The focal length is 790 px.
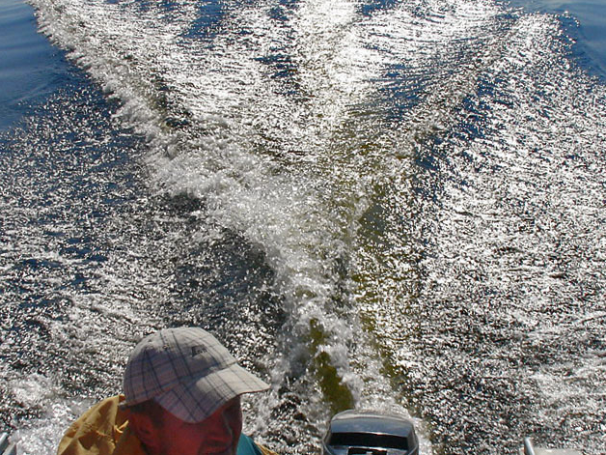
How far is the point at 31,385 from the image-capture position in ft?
13.6

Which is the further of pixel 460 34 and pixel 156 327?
pixel 460 34

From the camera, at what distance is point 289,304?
468cm

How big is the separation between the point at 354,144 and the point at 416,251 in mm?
1895

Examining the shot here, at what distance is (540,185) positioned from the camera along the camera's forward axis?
6.14 meters

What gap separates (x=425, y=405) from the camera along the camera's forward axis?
400cm

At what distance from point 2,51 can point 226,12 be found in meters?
3.19

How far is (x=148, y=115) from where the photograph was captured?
25.0ft

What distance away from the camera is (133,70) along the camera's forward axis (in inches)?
354

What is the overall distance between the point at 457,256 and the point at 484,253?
19cm

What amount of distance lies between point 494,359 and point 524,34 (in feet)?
22.5

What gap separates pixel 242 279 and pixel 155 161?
2108 mm

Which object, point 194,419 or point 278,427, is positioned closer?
point 194,419

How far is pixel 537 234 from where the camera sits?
5.46 meters

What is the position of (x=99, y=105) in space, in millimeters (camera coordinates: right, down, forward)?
(-2085, -1243, 8051)

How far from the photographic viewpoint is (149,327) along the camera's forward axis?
451cm

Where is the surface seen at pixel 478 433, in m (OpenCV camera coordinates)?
(0.86, 1.01, 3.83)

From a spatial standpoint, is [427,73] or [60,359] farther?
[427,73]

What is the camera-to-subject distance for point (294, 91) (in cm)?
838

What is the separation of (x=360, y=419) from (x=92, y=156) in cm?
478

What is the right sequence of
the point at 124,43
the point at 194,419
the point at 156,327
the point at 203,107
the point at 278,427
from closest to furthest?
the point at 194,419
the point at 278,427
the point at 156,327
the point at 203,107
the point at 124,43

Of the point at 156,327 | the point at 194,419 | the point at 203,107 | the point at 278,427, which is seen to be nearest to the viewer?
the point at 194,419

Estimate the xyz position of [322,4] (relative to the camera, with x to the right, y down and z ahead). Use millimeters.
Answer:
(282, -3290, 11870)
